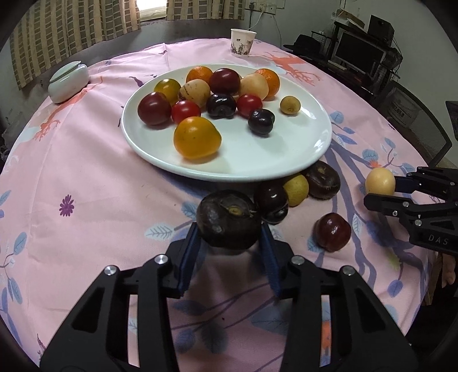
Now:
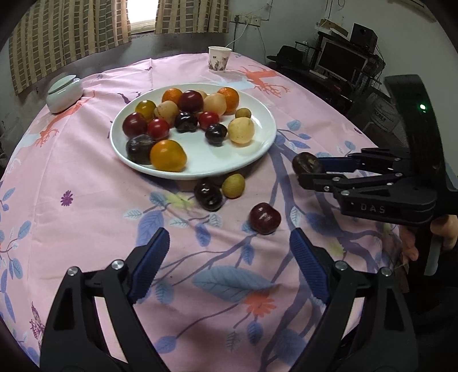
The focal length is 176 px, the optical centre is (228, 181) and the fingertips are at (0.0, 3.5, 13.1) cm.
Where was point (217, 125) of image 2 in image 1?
[263, 111]
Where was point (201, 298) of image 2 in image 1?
[263, 339]
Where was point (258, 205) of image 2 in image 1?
[327, 216]
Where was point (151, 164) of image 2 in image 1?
[181, 156]
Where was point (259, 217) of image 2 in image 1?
[330, 231]
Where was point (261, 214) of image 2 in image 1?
[333, 228]
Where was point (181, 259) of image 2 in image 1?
[236, 297]
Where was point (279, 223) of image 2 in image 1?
[349, 238]
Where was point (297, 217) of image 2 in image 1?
[358, 226]
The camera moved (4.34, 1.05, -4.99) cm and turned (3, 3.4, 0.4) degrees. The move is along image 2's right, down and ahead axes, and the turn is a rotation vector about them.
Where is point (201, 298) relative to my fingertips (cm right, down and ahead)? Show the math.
In image 1: (263, 339)
Lens distortion: too large to triangulate
Depth by eye ≈ 12.6 cm
Right of the camera ≈ -2.4 cm
Down from the camera ≈ 10.0 cm
From the fingertips = (right, down, depth) − fingertips = (-2.4, 10.0, 12.6) − (0.0, 3.5, 13.1) = (-2.4, 6.5, -0.5) cm
Would closing now pinch that exact spot? no
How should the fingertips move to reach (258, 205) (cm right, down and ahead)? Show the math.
In image 1: (327, 216)
Lens distortion: too large to triangulate
Depth by eye ≈ 17.6 cm
Right of the camera = (x − centre x) × depth ÷ focal length = (258 − 228) × 17.6 ÷ 176 = 3.0 cm
Down from the camera = (y − centre y) × depth ÷ focal length = (205 − 181) × 17.6 ÷ 176 = 2.4 cm
From the fingertips = (right, down, depth) − fingertips = (3.0, 2.4, 17.6) − (0.0, 3.5, 13.1) = (3.0, -1.1, 4.5) cm
Would closing now pinch that exact spot? no
